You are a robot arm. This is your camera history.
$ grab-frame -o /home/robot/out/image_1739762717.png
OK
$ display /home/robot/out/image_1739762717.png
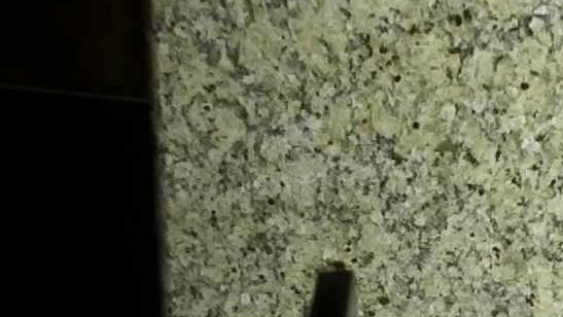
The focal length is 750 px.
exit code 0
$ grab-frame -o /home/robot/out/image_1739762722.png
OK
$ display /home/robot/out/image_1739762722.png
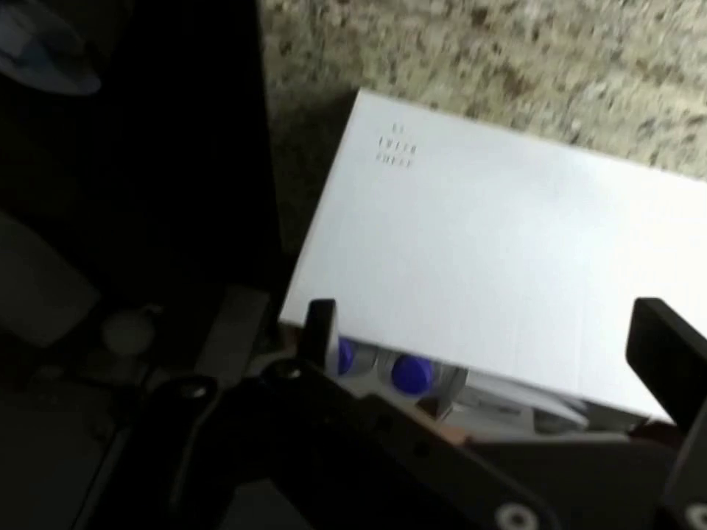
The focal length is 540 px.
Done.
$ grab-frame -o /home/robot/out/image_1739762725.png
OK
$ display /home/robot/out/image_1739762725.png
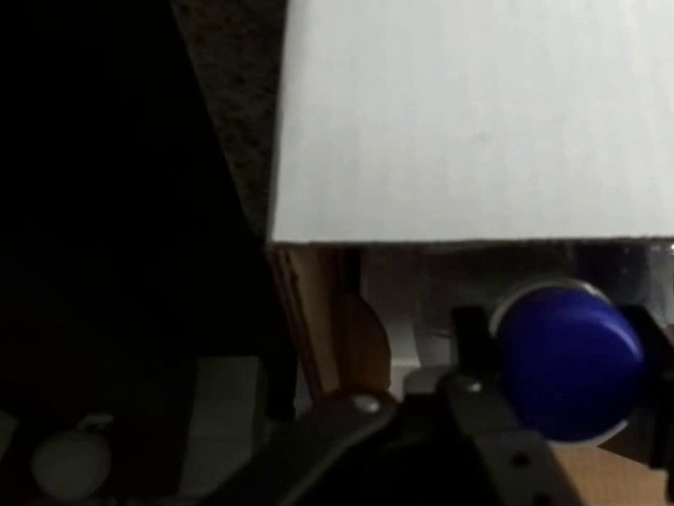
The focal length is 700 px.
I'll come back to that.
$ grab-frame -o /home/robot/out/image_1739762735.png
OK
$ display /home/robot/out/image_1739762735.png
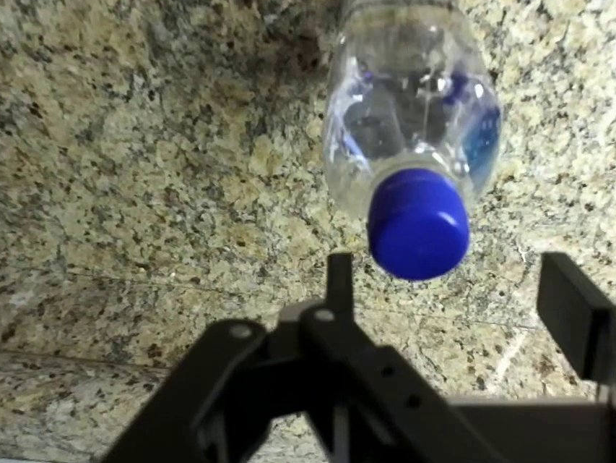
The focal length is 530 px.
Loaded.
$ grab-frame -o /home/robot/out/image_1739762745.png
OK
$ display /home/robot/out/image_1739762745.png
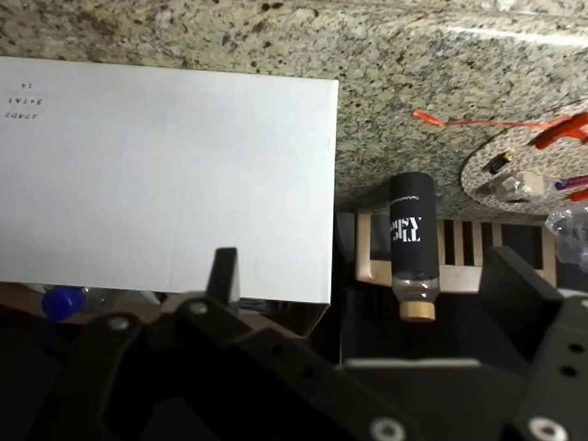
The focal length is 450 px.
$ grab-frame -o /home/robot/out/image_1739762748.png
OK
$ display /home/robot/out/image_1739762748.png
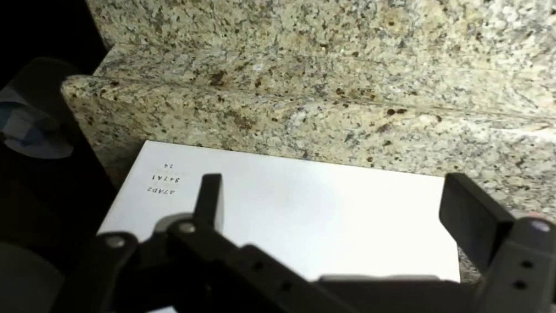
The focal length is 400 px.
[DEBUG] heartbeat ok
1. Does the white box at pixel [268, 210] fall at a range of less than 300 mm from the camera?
No.
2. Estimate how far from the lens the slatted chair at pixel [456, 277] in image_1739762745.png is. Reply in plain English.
Roughly 1024 mm.
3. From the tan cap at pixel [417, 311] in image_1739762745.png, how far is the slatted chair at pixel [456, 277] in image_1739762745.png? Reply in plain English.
Looks like 415 mm.
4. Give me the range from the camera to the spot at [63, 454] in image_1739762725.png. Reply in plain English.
The depth is 2794 mm.
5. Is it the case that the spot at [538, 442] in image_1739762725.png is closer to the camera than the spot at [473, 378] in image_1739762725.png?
Yes.
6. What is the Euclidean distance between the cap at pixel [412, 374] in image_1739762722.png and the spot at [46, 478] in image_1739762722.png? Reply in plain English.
Just about 3876 mm.
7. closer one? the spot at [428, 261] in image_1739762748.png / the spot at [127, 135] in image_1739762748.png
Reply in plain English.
Going with the spot at [428, 261] in image_1739762748.png.
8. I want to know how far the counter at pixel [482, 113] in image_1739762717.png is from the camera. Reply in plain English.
That's 480 mm.
